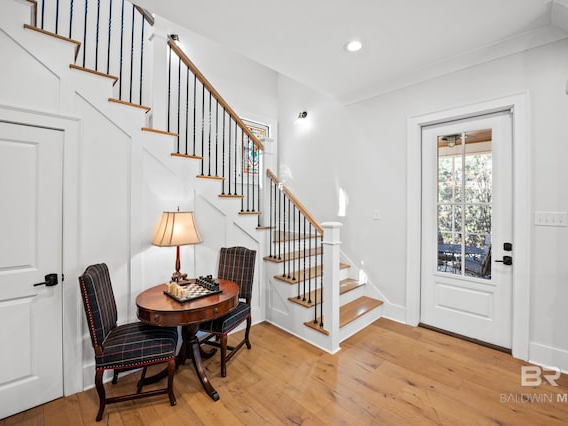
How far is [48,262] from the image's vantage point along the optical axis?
6.58 feet

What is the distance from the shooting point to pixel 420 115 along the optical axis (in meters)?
3.03

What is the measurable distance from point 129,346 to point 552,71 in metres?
3.90

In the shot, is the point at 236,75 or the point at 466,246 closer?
the point at 466,246

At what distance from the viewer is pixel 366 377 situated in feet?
7.26

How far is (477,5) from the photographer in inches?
79.6

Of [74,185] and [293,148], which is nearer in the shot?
[74,185]

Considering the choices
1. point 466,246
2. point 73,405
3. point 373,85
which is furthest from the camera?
point 373,85

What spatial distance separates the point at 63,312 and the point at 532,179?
3.91m

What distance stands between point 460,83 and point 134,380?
4.02 metres

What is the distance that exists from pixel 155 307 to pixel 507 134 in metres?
3.36

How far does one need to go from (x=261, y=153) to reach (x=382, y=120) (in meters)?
1.55

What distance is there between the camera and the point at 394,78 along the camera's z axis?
3.16 m

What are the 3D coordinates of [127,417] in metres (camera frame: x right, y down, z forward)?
(-1.01, 1.33, 1.83)

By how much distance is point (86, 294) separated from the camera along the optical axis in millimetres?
1779

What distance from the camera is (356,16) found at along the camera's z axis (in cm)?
217

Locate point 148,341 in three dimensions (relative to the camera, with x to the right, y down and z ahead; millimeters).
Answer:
(-914, 870, 1903)

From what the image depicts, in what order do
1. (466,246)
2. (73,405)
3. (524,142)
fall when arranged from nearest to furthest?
(73,405), (524,142), (466,246)

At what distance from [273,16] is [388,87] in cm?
170

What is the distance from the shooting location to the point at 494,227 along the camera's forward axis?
262 cm

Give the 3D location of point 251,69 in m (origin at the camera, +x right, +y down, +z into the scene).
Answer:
(-0.54, -2.44, 4.72)

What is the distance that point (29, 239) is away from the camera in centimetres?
194

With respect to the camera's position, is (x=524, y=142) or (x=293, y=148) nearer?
(x=524, y=142)
